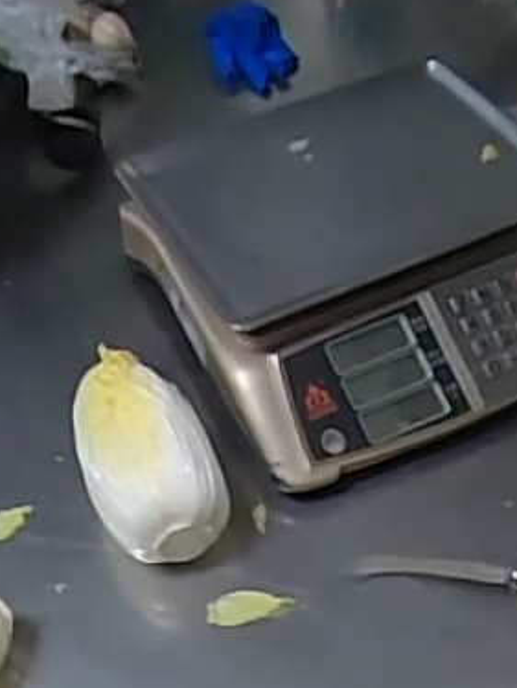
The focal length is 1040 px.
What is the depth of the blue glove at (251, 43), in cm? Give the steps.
Endpoints: (224, 7), (269, 96)
Physical span ≈ 8.8 cm
Span in the image = sqrt((269 - 224)^2 + (96 - 7)^2) = 100 px
Distance from the camera = focal length * physical span / span in the image = 1040 * 8.8 / 100 = 91.5 cm
